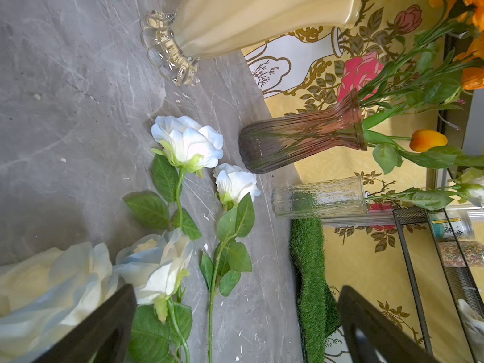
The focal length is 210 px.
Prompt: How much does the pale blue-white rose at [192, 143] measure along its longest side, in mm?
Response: 89 millimetres

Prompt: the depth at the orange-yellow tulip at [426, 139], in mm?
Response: 321 millimetres

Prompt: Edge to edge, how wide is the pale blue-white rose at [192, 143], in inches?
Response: 2.1 inches

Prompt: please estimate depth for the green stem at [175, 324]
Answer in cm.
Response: 20.9 centimetres

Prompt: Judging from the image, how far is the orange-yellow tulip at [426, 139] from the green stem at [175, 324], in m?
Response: 0.423 metres

